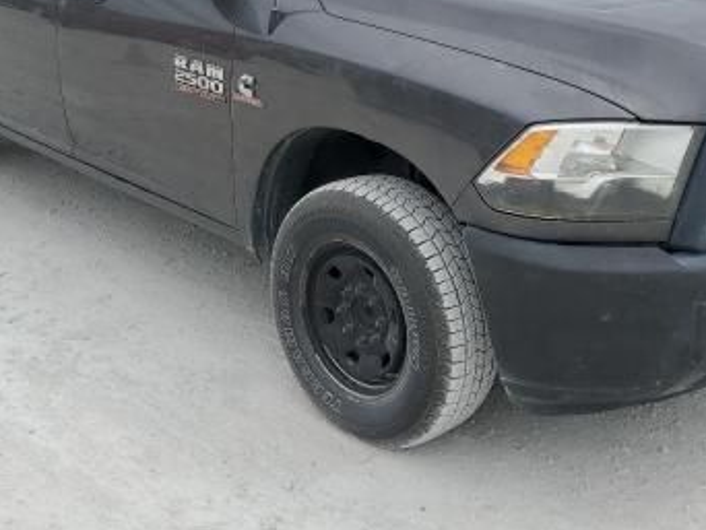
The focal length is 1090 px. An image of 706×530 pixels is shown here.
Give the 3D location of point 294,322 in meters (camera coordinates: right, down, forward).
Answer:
(-0.18, 0.18, 3.44)

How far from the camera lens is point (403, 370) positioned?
311 cm

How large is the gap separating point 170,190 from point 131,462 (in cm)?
109

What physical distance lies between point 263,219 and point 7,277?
1519 mm

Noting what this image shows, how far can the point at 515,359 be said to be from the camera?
2806 millimetres

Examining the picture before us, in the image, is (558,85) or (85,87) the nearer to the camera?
(558,85)

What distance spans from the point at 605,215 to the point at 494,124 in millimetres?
348

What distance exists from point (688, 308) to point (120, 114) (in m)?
2.28

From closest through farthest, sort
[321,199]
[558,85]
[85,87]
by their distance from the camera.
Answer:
[558,85] < [321,199] < [85,87]

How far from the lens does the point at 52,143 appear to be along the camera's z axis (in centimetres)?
457

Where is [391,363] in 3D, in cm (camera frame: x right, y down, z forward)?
(11, 29, 322)

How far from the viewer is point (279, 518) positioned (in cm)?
302

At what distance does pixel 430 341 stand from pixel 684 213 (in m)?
0.76

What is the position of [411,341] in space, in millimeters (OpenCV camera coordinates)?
(162, 209, 3017)

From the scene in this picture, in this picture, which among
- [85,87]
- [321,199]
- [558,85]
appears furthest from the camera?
[85,87]

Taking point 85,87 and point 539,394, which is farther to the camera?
point 85,87

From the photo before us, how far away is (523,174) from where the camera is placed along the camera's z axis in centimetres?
263

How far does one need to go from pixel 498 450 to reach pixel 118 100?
1.87m

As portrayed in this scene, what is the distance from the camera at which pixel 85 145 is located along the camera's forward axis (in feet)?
14.2

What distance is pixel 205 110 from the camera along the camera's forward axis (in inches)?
142

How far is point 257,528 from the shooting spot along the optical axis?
297 centimetres

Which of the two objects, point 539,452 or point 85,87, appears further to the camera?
point 85,87

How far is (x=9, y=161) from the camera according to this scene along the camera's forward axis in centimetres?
615
